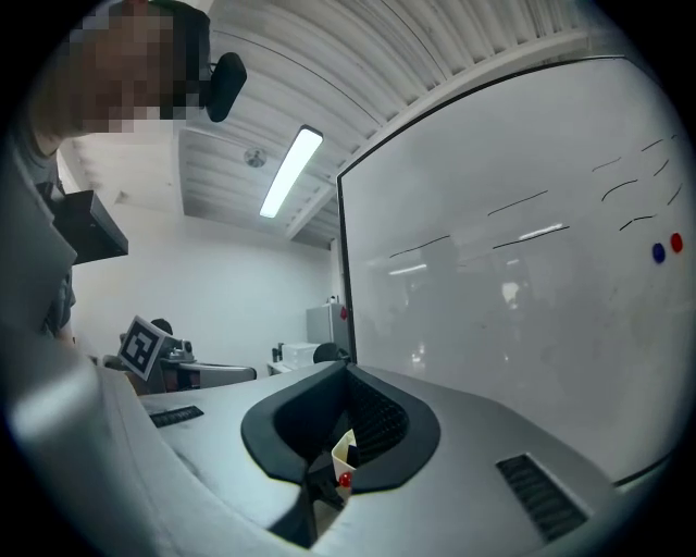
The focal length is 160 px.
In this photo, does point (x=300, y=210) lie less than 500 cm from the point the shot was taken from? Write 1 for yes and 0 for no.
1

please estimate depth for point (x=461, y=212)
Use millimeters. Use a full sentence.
In this image, the depth of point (x=461, y=212) is roughly 253 mm.

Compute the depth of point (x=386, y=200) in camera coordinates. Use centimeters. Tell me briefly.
Looking through the camera, point (x=386, y=200) is about 37.8 cm away.

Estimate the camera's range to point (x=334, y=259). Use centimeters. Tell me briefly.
Point (x=334, y=259) appears at a camera distance of 326.2 cm.

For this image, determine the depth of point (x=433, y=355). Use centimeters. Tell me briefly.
Point (x=433, y=355) has a depth from the camera of 25.3 cm.

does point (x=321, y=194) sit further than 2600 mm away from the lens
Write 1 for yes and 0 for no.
0

